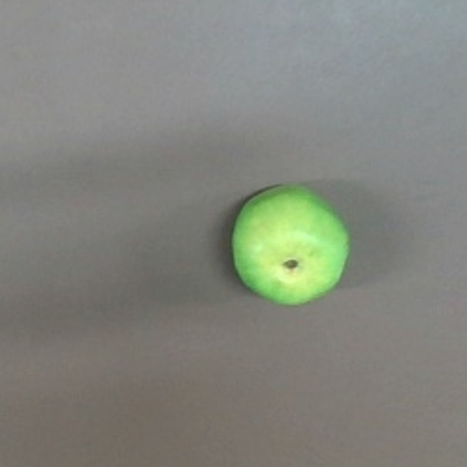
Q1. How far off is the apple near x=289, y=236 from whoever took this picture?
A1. 46.6 cm

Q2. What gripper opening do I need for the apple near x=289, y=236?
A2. 7.5 cm

